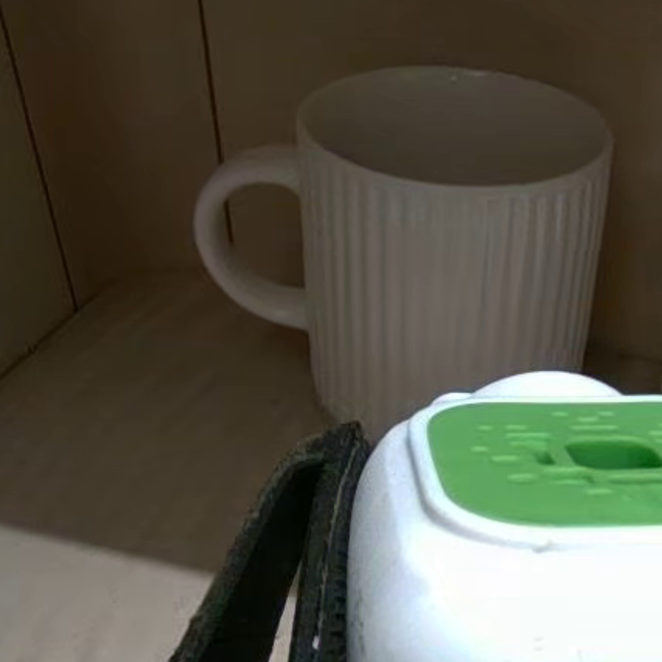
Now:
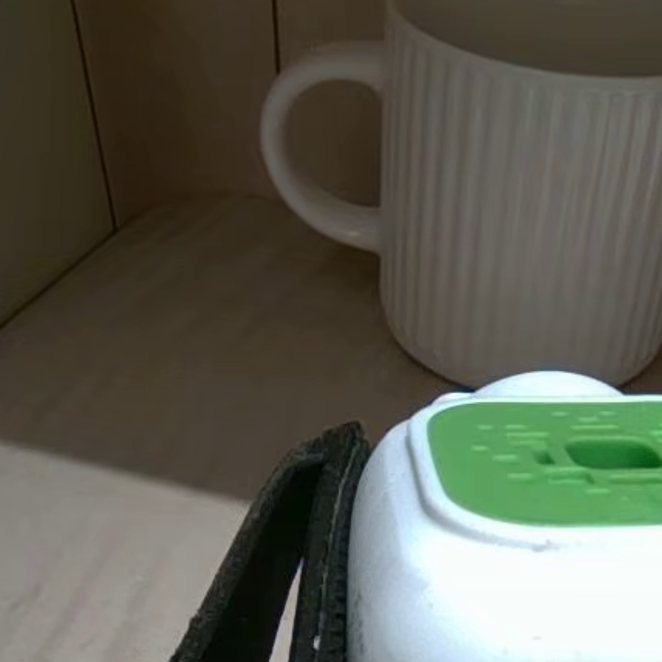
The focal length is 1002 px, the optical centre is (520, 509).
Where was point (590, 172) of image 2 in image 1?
[479, 266]
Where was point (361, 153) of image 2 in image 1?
[291, 240]
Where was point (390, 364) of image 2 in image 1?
[321, 431]
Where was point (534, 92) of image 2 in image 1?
[422, 200]
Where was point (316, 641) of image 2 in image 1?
on the gripper
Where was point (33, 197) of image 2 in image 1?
out of view
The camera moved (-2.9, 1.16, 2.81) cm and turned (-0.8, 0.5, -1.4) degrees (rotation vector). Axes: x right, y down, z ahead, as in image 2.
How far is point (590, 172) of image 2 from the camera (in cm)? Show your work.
Match in image 1: (479, 266)
Lens distortion: small
With the camera's turn undone = (479, 266) rotated by (0.8, -0.5, 1.4) degrees = (476, 250)
Parallax in x = 476 − 590 = -114 px
Pixels from centre = 476 − 520 = -44 px
Depth = (focal length × move right − pixels from centre × move ahead) ÷ parallax = (1002 × (-2.9) − (-44) × 2.81) ÷ (-114) = (-2905.8 − (-123.64)) ÷ (-114) = -2782.16 ÷ (-114) = 24.4 cm
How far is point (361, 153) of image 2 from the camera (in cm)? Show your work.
Match in image 1: (291, 240)
Lens distortion: small
With the camera's turn undone = (291, 240) rotated by (0.8, -0.5, 1.4) degrees = (288, 219)
Parallax in x = 288 − 361 = -73 px
Pixels from centre = 288 − 520 = -232 px
Depth = (focal length × move right − pixels from centre × move ahead) ÷ parallax = (1002 × (-2.9) − (-232) × 2.81) ÷ (-73) = (-2905.8 − (-651.92)) ÷ (-73) = -2253.88 ÷ (-73) = 30.9 cm
